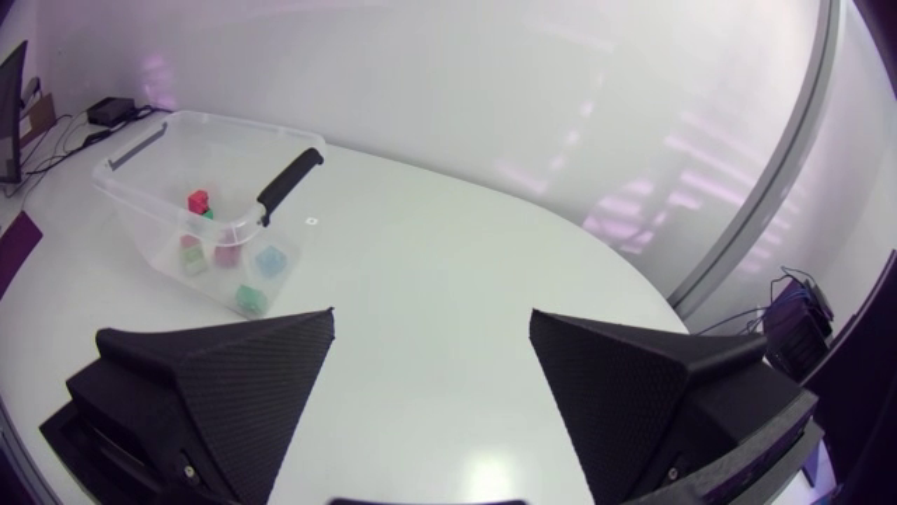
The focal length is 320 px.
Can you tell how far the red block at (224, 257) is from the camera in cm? About 26.0 cm
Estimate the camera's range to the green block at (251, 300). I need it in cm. About 32.2 cm
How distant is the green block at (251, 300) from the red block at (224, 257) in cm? About 8.4 cm
